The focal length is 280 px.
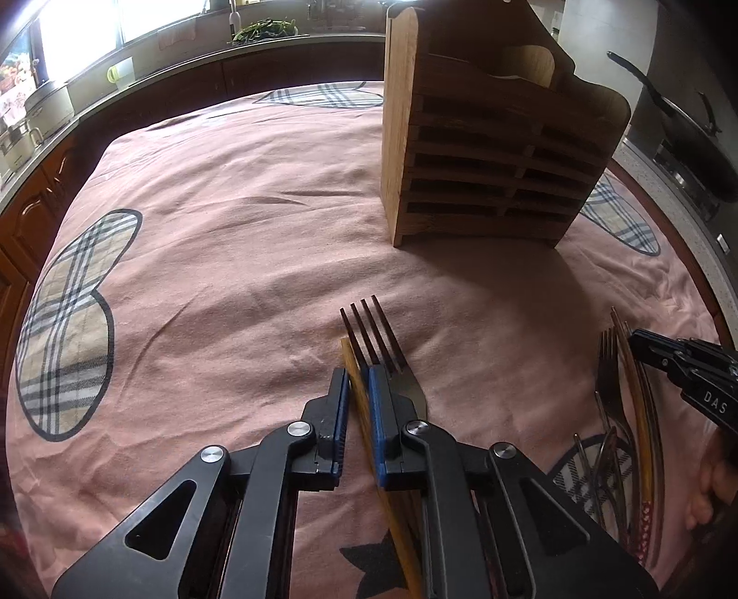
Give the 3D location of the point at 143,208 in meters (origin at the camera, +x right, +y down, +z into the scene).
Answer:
(-0.191, -0.085, 0.194)

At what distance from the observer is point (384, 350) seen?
135 millimetres

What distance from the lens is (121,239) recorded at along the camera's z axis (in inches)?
6.81

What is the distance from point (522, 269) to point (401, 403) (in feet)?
0.434

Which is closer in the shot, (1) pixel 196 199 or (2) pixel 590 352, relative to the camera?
(2) pixel 590 352

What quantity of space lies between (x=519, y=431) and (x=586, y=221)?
0.233 meters

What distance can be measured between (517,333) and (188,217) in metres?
0.238

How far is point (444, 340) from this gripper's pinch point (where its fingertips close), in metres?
0.049

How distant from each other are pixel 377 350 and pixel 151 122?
1.349 m

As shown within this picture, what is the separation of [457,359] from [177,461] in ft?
0.473

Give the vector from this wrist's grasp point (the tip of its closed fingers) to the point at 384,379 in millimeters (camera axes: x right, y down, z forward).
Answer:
(12, -5, -24)

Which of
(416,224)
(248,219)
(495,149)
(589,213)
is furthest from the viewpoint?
(589,213)

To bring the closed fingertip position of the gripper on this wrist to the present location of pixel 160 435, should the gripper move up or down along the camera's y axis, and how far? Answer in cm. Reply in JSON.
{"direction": "down", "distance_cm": 2.9}

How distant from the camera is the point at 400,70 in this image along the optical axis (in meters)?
0.103

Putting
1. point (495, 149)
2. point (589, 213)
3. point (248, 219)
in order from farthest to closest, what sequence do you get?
point (589, 213)
point (248, 219)
point (495, 149)

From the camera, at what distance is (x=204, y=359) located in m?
0.126

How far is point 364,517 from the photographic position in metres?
0.092

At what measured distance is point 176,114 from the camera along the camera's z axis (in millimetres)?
820

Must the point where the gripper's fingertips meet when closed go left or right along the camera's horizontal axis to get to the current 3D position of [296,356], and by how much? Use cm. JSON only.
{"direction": "left", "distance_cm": 2.8}

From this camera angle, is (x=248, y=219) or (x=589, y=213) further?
(x=589, y=213)

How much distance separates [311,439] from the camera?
0.235 feet

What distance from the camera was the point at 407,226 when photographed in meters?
0.163

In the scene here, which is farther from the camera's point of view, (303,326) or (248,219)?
(248,219)

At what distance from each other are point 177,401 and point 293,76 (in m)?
1.248

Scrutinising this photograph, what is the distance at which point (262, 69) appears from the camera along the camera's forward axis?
807mm

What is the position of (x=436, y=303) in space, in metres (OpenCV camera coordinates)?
(0.044, 0.001, 0.151)

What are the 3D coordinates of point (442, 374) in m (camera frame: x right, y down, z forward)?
(0.042, 0.035, 0.130)
